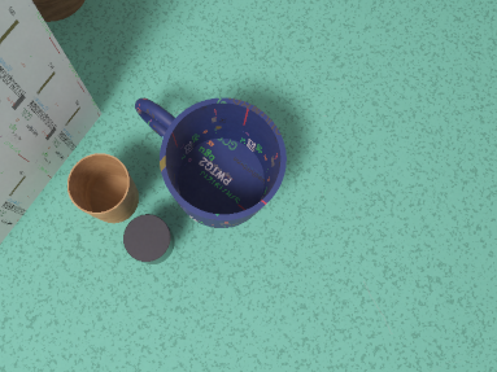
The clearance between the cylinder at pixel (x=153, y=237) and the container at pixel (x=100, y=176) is 0.009 m.
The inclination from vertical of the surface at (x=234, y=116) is 3 deg.
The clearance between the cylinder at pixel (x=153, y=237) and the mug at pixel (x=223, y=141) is 0.016 m.
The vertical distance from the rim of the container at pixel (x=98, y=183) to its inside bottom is 0.057 m.
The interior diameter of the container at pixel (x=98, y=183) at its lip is 0.041 m.
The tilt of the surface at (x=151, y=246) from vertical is 90 deg.
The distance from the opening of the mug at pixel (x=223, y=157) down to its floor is 0.073 m.
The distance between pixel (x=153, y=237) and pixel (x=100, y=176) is 0.076 m.
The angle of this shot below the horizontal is 78 deg.
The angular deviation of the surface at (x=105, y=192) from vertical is 90 deg.
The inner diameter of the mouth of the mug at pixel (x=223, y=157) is 0.078 m.
